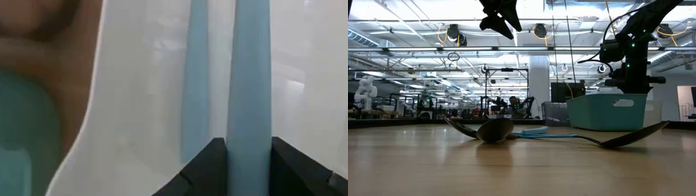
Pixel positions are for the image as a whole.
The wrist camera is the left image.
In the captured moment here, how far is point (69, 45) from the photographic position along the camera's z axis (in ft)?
0.54

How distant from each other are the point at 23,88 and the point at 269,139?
11.4 cm

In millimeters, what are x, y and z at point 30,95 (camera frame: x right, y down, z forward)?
(-66, -1, 144)

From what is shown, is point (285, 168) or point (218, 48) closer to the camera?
point (285, 168)

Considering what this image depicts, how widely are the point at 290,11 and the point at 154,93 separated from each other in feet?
0.29

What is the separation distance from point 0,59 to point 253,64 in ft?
0.45

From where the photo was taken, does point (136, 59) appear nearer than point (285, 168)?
No

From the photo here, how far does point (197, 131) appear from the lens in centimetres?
15.4

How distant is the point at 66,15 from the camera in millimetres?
160

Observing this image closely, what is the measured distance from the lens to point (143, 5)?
157mm

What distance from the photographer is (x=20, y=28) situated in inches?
5.89

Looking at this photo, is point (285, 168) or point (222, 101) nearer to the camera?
point (285, 168)

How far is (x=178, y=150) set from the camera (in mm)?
162

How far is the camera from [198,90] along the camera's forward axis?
0.499 feet

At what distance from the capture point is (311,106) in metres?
0.15

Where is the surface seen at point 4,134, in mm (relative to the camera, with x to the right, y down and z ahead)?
(-55, 12, 103)

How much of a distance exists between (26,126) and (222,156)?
84 millimetres
